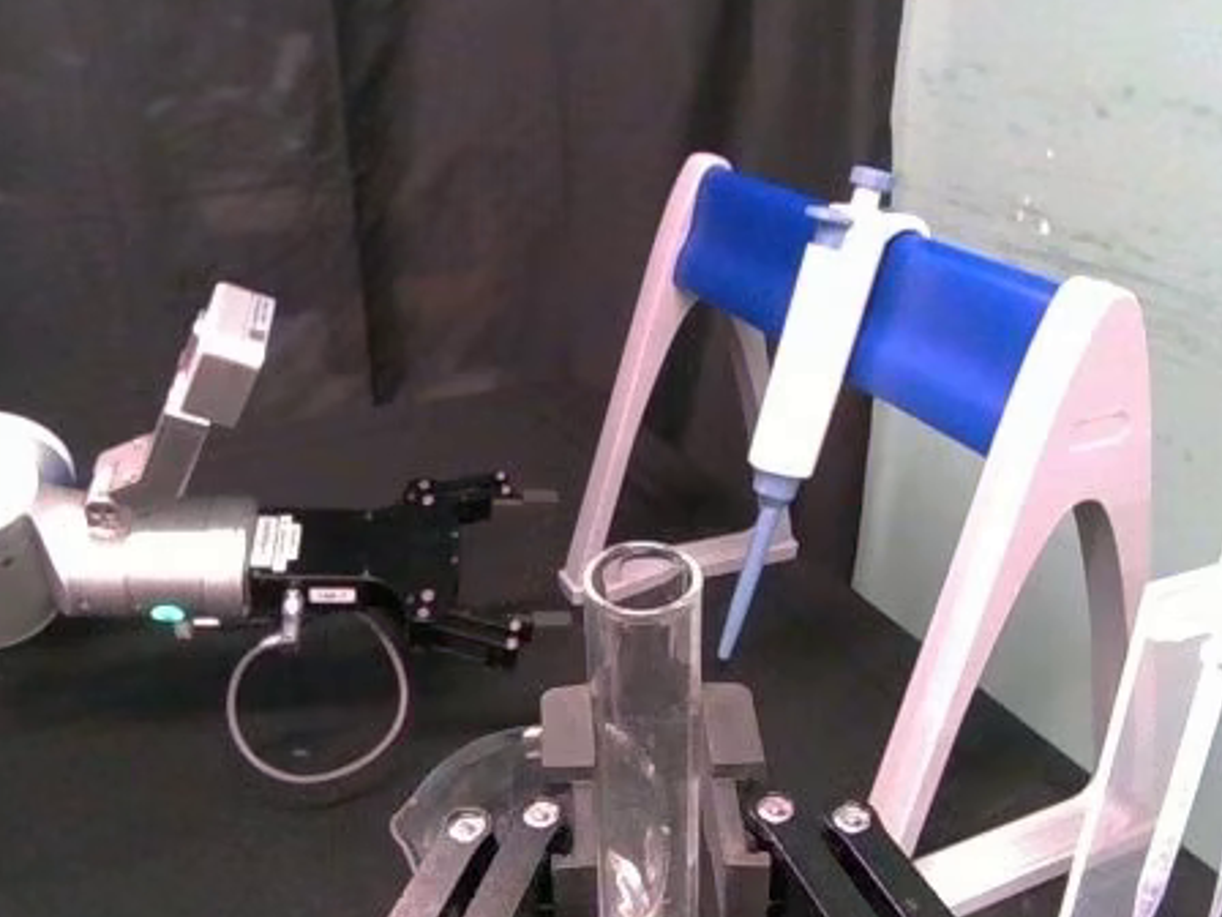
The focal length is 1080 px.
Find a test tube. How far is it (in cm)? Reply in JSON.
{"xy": [642, 585], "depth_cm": 14.2}
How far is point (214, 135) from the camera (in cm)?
82.4
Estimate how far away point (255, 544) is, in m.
0.497
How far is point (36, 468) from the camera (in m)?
0.481
